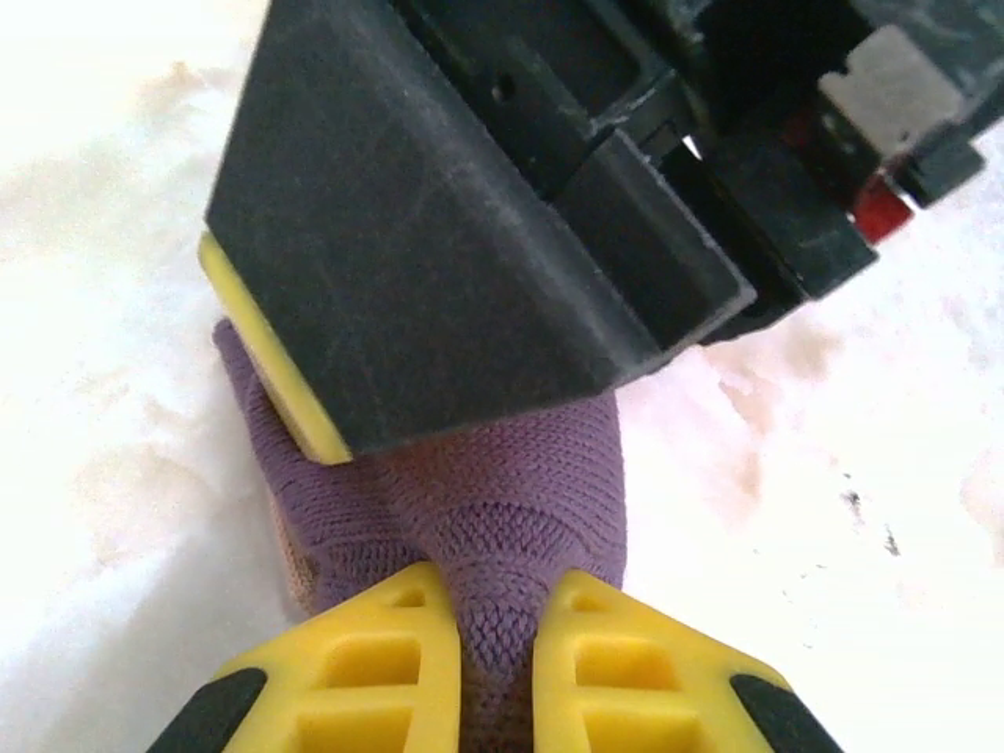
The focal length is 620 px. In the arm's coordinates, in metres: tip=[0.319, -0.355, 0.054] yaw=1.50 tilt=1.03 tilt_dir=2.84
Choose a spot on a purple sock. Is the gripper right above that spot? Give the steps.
Purple sock: pixel (510, 502)
Where the gripper would land: (496, 607)
Offset right in the picture ≈ -0.003 m
Offset up in the picture ≈ 0.013 m
Picture right, in the arm's axes = (cos(yaw), sin(yaw)) = (cos(1.50), sin(1.50)) = (0.071, 0.997)
Picture up, in the arm's axes = (-sin(yaw), cos(yaw)) = (-0.997, 0.071)
Move = offset right * picture right + offset up * picture up = -0.003 * (0.071, 0.997) + 0.013 * (-0.997, 0.071) = (-0.013, -0.002) m
Goal = tip + move = (0.319, -0.355) + (-0.013, -0.002) = (0.306, -0.357) m
Length of the move = sqrt((-0.013)^2 + (-0.002)^2) = 0.013 m
Lined up (within 0.02 m)? 0.013 < 0.02, so yes
